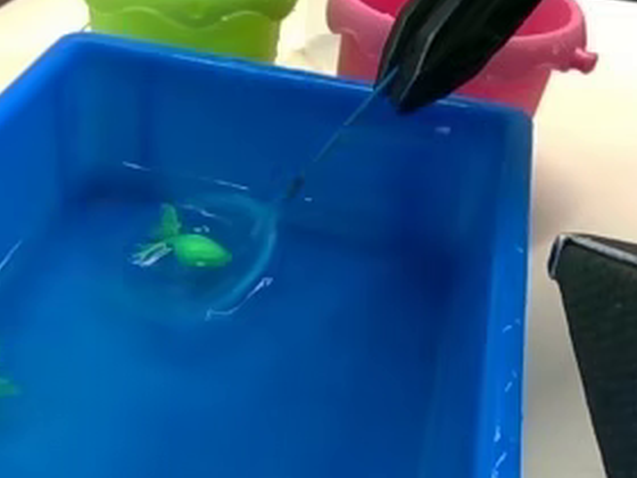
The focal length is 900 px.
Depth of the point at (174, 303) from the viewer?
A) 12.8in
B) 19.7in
A) 12.8in
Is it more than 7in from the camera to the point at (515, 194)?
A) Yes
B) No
A) Yes
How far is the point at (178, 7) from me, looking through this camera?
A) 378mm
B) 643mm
A) 378mm
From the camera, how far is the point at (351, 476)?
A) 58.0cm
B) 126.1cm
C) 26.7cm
C) 26.7cm
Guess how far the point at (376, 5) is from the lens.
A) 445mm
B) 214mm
A) 445mm
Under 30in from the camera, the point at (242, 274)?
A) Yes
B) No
A) Yes
